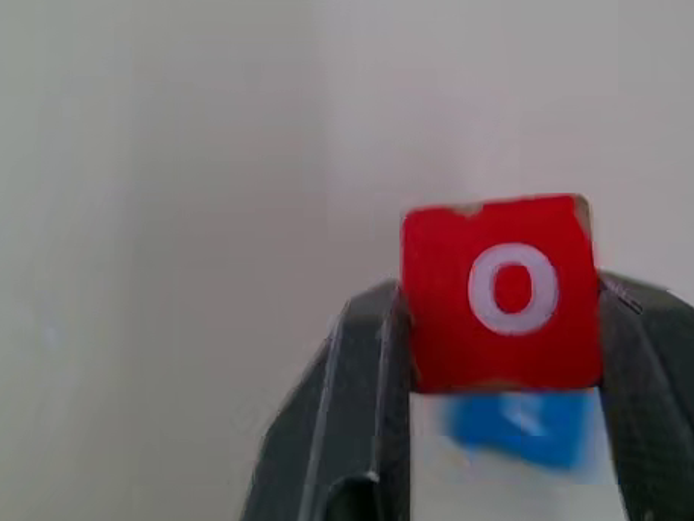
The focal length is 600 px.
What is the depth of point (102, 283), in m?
0.14
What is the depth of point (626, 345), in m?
0.08
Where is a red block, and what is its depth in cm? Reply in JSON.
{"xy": [504, 293], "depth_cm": 9.7}
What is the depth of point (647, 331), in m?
0.07
